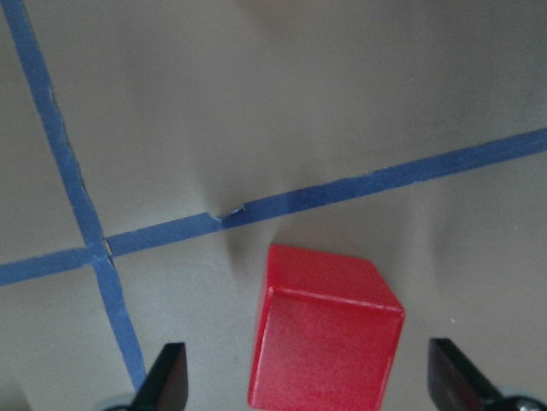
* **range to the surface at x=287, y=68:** 167mm
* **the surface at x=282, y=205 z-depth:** 179mm
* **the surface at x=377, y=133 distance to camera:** 172mm
